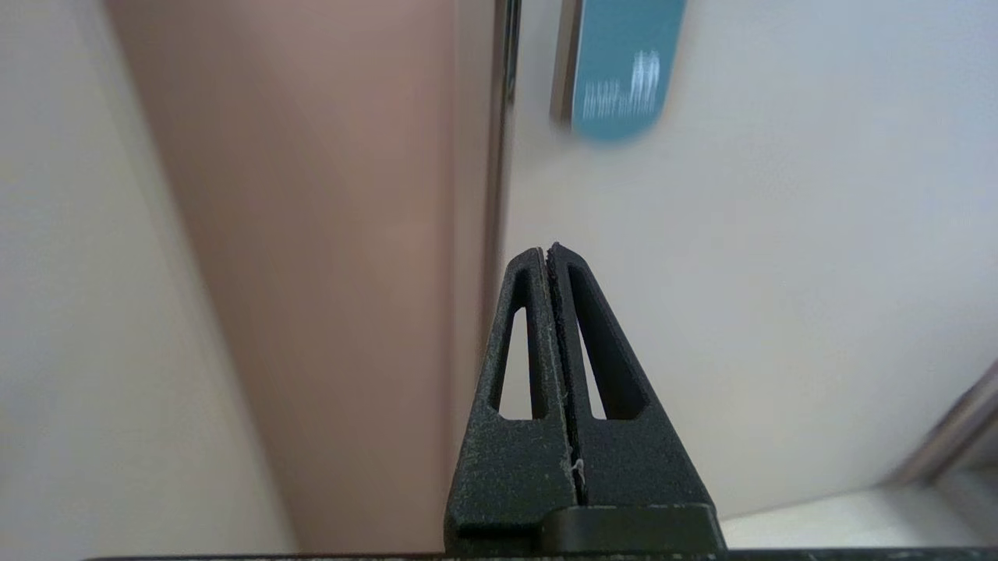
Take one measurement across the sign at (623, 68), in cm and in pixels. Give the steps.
Physical size ≈ 9.8 cm
Opposite edges: (555, 61), (672, 74)
Apparent size = √((672 − 555)² + (74 − 61)²) = 118 px
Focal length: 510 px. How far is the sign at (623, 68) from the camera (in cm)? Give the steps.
Depth = focal length × physical size ÷ apparent size = 510 × 9.8 ÷ 118 = 42.4 cm
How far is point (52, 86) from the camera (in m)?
0.304
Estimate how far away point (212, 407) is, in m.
0.511
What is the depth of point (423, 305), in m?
0.612
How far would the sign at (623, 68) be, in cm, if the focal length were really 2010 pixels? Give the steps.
Depth = focal length × physical size ÷ apparent size = 2010 × 9.8 ÷ 118 = 166.9 cm
